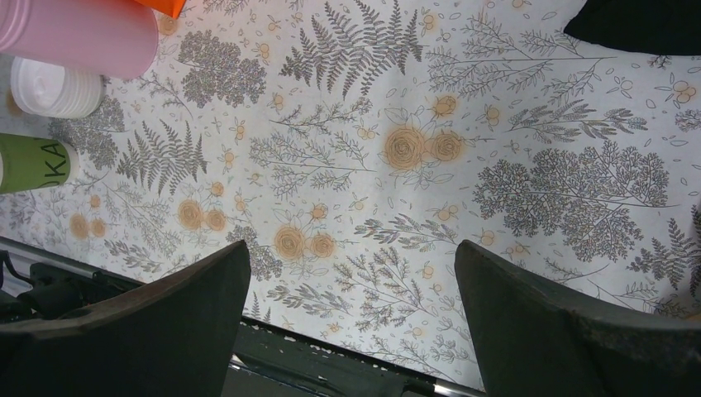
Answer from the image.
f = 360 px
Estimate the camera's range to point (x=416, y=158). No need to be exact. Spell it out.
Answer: thirty-six centimetres
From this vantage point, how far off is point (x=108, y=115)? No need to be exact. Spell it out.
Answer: forty-nine centimetres
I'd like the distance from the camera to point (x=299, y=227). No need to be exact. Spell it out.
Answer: forty-one centimetres
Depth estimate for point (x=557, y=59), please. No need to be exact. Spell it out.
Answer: thirty-one centimetres
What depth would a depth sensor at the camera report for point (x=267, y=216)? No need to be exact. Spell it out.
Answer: forty-two centimetres
